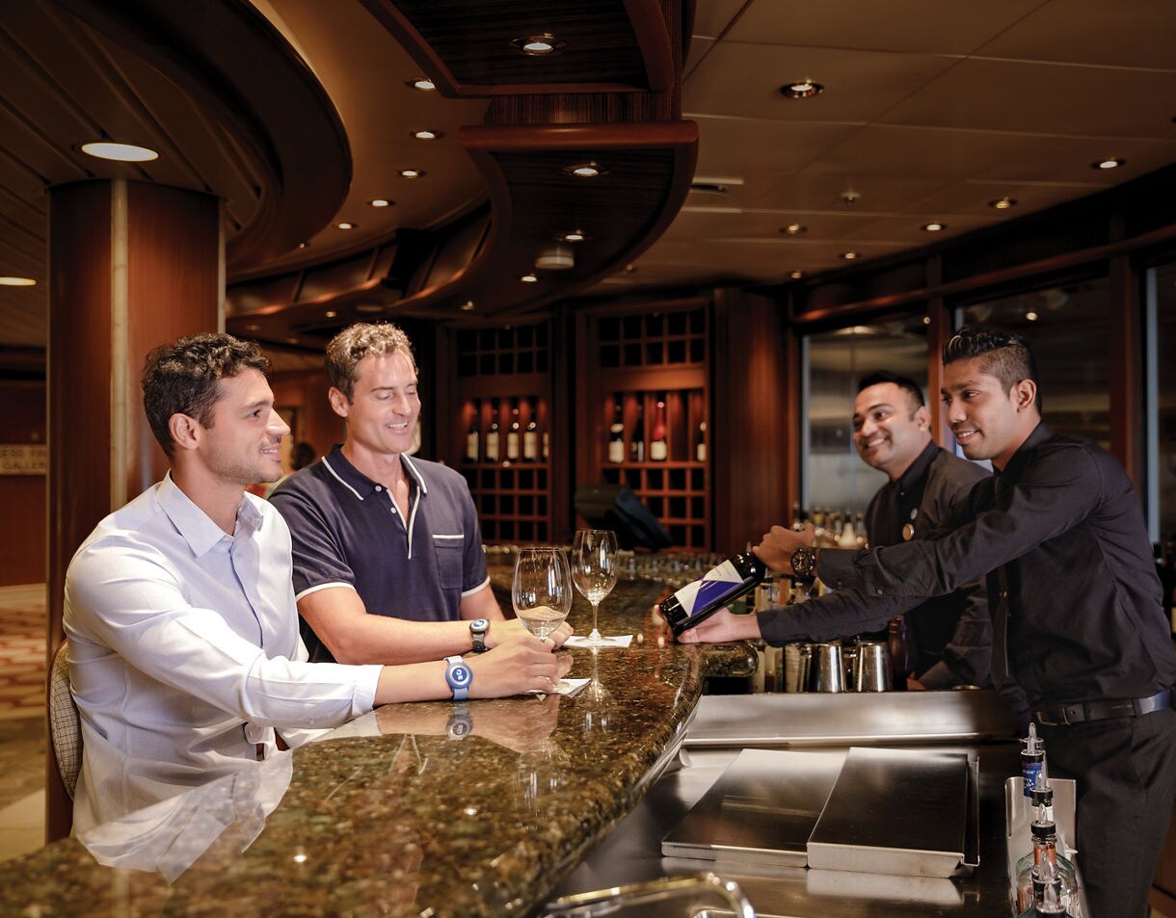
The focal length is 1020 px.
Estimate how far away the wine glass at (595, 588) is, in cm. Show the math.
Edges: (594, 530), (594, 641)
Physical size ≈ 23.7 cm
Apparent size = 641 - 530 = 111 px
Depth = focal length * physical size / apparent size = 1020 * 23.7 / 111 = 217.8 cm
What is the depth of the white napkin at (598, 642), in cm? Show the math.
Edges: (565, 641), (631, 640)
Physical size ≈ 15.1 cm
Apparent size = sqrt((631 - 565)^2 + (641 - 640)^2) = 66 px
Depth = focal length * physical size / apparent size = 1020 * 15.1 / 66 = 233.4 cm
